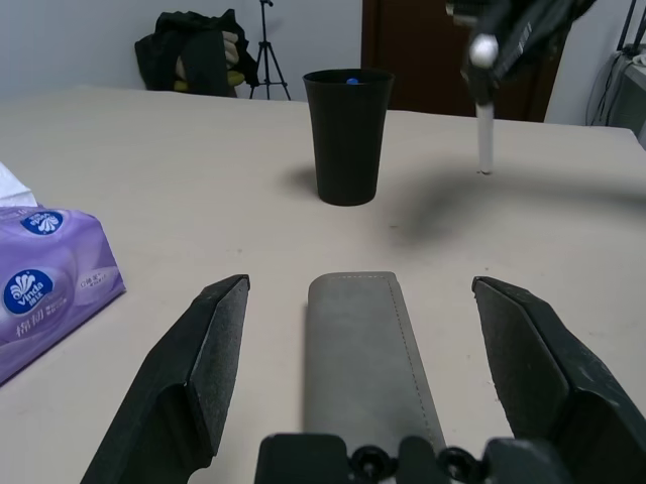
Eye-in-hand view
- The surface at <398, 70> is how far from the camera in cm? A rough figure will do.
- approx. 211 centimeters
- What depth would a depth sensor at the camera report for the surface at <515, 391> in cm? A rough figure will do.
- approx. 9 centimeters
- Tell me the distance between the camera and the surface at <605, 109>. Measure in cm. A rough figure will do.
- approx. 170 centimeters
